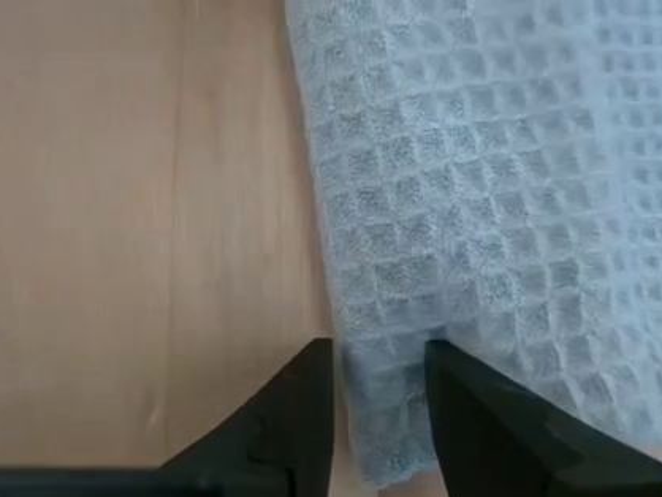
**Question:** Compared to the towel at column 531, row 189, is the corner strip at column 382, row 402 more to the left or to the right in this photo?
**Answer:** Left

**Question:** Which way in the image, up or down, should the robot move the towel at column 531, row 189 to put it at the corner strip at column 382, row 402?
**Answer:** Down

